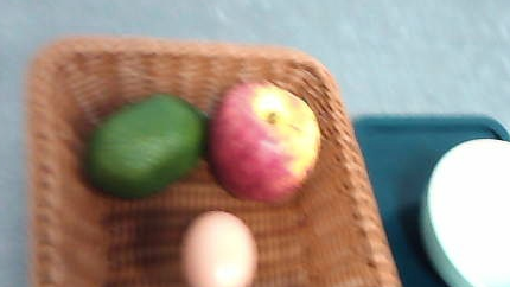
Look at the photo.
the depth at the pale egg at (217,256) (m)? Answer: 0.319 m or so.
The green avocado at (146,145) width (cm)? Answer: Looks like 5.4 cm.
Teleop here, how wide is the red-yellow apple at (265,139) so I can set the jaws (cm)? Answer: 7.2 cm or so.
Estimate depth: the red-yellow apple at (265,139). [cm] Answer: I'd estimate 33.0 cm.
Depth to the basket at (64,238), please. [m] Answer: Close to 0.287 m.
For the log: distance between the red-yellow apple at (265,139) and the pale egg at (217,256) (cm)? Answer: Around 7.7 cm, point to point.
